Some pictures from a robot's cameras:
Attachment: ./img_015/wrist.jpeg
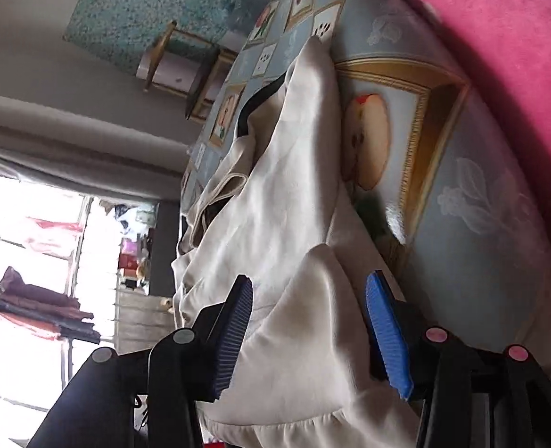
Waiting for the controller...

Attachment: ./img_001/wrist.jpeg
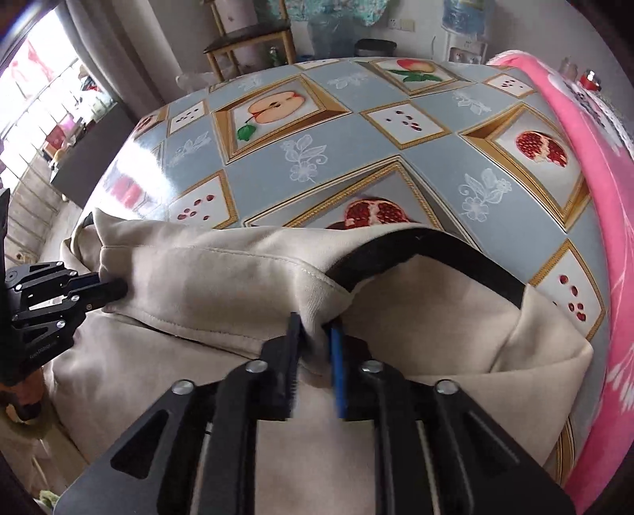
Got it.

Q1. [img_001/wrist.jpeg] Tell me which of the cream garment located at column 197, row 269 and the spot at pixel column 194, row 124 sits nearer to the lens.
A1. the cream garment located at column 197, row 269

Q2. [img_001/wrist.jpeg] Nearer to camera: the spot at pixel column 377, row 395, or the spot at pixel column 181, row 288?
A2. the spot at pixel column 377, row 395

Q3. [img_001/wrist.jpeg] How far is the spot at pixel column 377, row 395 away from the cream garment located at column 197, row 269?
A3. 108 millimeters

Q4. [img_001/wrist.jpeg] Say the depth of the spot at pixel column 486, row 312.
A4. 104 millimeters

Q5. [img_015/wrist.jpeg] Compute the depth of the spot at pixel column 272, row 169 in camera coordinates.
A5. 247 millimeters

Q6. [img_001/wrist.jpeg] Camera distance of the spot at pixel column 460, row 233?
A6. 140 millimeters

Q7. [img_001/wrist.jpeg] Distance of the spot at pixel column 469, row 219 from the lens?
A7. 143 millimeters

